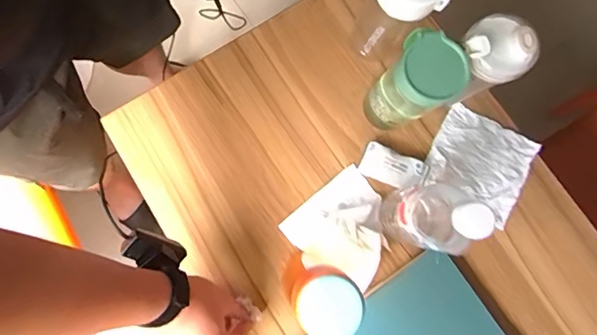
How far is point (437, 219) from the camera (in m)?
0.49
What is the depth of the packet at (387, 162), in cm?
63.8
